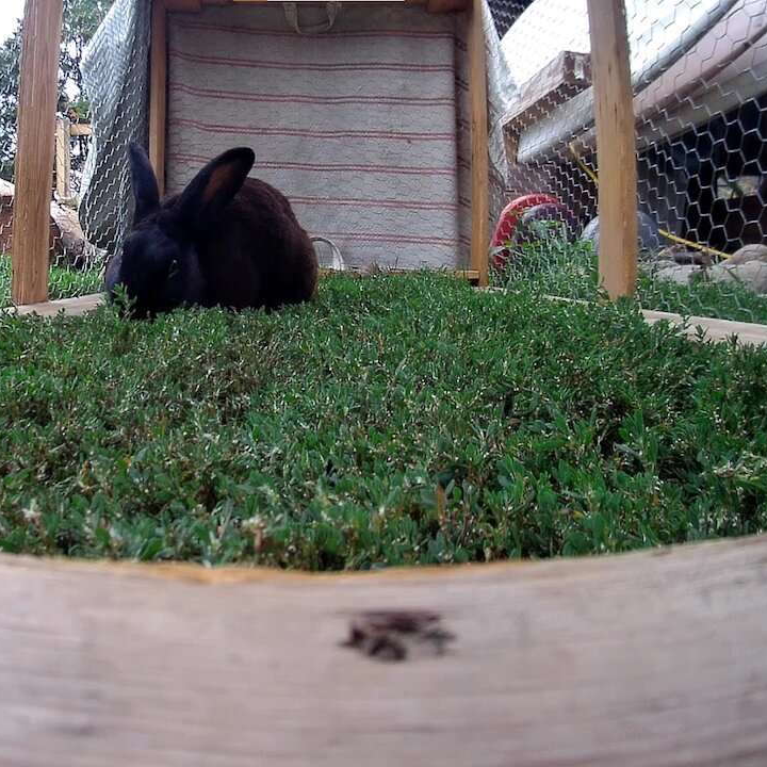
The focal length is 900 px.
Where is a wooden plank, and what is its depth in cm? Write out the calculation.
Pixel: (549, 87)
Edges: (504, 127), (587, 56)
Size in pixels = √((587 - 504)² + (127 - 56)²) = 109 px
Physical size ≈ 33.2 cm
Depth = focal length · physical size / size in pixels = 900 · 33.2 / 109 = 274.1 cm
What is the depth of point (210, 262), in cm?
150.3
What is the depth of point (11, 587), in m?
0.476
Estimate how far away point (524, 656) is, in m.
0.457
